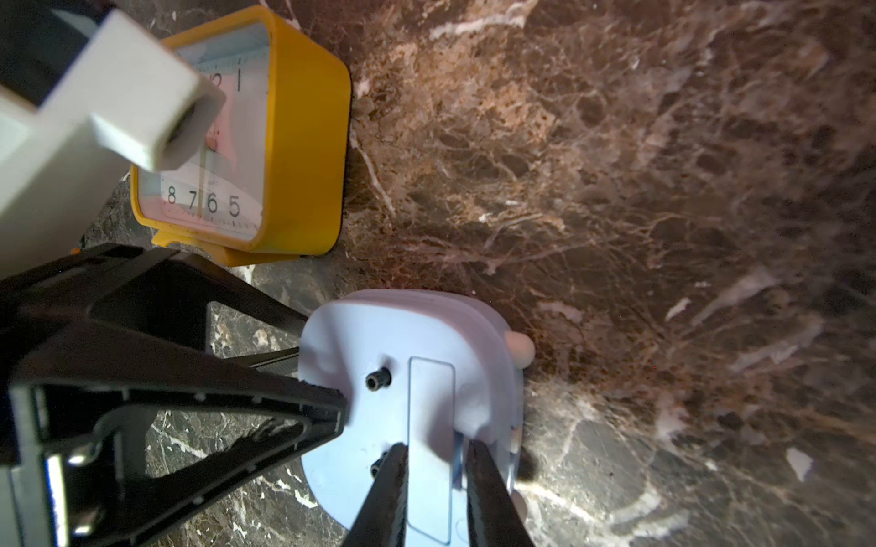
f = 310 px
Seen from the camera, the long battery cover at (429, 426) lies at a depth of 4.0 inches.
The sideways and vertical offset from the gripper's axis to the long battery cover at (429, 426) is 0.1 inches left and 0.1 inches up.
